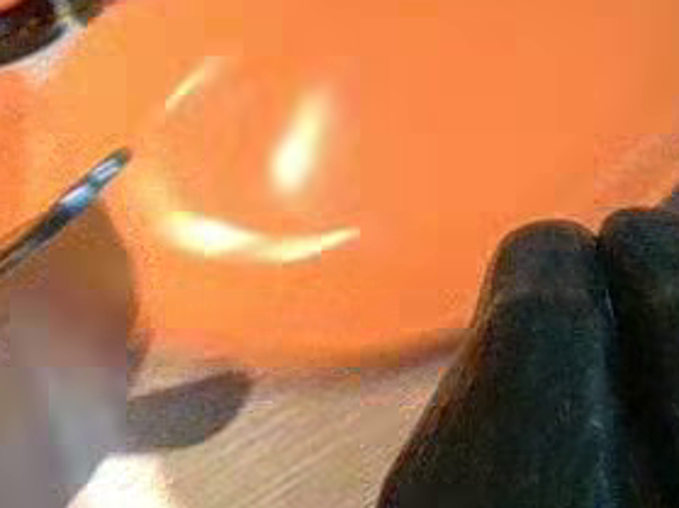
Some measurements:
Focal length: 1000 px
What's the distance to the point at column 76, row 497 from the camera position? [millimeters] Leave out the unit. 202
Give me the range from the camera to the point at column 191, row 480. [millimeters] Leave out the unit. 199
Say which is nearer to the lens: the point at column 217, row 88 or the point at column 616, row 164. point at column 616, row 164
Distance of the point at column 232, row 181 from the lens? [millimeters] Leave out the unit. 281
How far is the point at column 212, row 336 from where the picture was taken? [millimeters] Leave out the unit. 231
The point at column 268, row 144 — depth? [millimeters] Leave out the unit. 289
What is the direct line distance between the point at column 268, row 144 and the point at column 212, row 336? [millimeters] Leave out the unit. 76
distance from the point at column 191, row 480 to the point at column 616, row 164? [millimeters] Leave out the unit. 117
